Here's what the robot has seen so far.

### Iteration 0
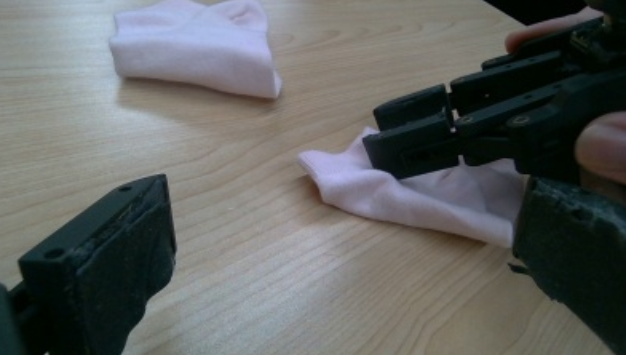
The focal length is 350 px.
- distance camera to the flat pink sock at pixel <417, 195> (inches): 6
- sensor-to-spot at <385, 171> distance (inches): 6
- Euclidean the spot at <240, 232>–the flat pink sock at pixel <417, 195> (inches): 3

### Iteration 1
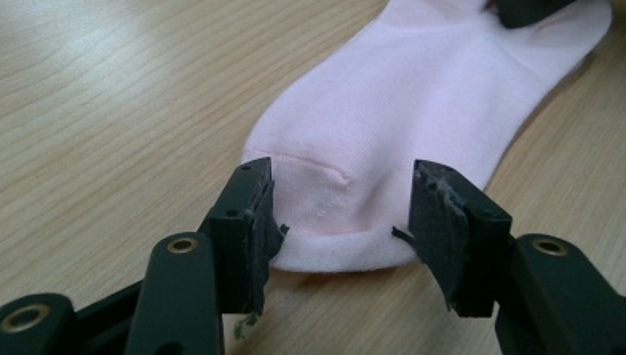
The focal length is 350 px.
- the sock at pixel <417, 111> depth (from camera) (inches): 5
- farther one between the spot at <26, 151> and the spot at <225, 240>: spot at <26, 151>
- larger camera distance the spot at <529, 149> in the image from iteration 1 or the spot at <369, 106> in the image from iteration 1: spot at <529, 149> in the image from iteration 1
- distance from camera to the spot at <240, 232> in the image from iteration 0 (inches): 6
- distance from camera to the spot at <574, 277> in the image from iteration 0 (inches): 3
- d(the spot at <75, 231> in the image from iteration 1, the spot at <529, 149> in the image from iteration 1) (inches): 6
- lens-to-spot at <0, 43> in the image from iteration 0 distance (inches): 7
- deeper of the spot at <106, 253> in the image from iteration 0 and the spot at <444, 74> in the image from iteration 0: spot at <444, 74> in the image from iteration 0
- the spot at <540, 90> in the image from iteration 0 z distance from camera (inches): 5
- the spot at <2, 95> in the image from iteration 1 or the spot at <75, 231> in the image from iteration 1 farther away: spot at <2, 95> in the image from iteration 1
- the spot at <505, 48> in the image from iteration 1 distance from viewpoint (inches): 6
